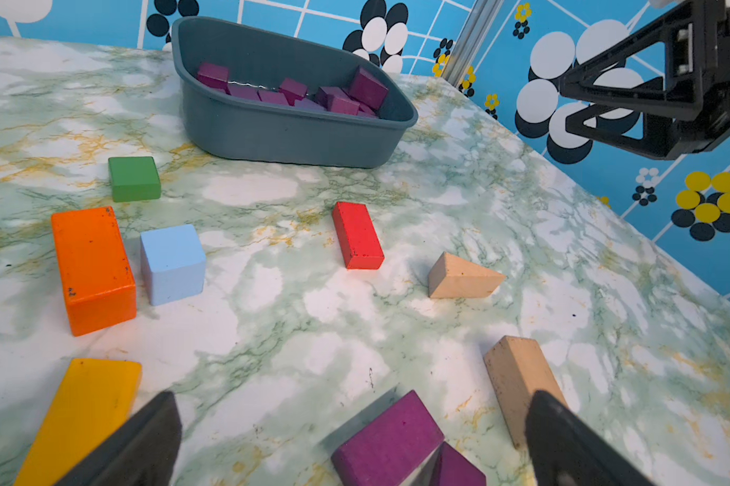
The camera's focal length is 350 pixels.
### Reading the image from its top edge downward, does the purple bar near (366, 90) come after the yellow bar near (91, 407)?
no

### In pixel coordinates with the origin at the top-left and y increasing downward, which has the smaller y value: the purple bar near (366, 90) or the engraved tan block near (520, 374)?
the purple bar

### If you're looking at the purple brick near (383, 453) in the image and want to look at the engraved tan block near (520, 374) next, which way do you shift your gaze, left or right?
right

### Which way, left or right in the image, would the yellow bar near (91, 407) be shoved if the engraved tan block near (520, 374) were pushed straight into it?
left

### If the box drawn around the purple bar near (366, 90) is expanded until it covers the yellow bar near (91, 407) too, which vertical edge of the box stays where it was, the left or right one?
right

